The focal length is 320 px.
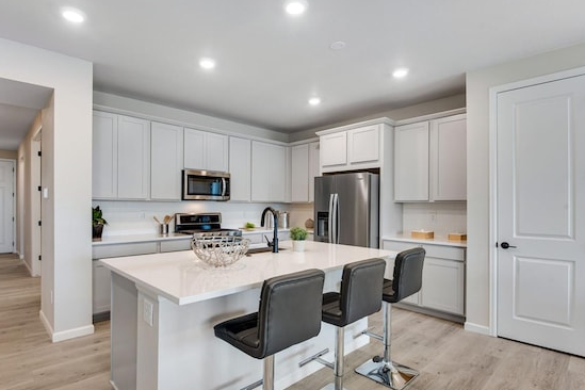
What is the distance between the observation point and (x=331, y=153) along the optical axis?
4.80 metres

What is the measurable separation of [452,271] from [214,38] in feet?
11.0

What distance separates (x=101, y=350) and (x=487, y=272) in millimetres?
3737

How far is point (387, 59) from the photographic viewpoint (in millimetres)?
3104

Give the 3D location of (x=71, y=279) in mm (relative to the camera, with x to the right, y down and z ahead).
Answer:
(-2125, 818, 2956)

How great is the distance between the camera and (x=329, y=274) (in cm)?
269

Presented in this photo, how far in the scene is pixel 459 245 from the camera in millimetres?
3501

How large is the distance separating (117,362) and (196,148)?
305 cm

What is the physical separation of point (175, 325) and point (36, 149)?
5.30 m

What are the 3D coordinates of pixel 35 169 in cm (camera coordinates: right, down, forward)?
(-439, -42, 530)

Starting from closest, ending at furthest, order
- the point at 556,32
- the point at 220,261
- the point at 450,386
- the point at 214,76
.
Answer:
the point at 220,261
the point at 450,386
the point at 556,32
the point at 214,76

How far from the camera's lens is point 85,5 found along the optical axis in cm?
223

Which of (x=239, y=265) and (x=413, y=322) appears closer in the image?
(x=239, y=265)

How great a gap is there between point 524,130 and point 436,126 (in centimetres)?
107

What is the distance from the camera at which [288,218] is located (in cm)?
599

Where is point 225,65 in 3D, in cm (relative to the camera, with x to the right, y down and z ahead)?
(-68, -129, 322)

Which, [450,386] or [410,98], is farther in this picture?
[410,98]

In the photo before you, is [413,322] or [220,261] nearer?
[220,261]

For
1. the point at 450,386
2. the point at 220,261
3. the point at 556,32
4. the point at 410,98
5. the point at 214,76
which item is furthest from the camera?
the point at 410,98

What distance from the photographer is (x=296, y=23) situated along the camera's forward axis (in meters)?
2.48

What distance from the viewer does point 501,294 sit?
3.16 metres

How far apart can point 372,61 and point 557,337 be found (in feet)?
9.89

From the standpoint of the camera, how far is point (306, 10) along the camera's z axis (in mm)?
2307
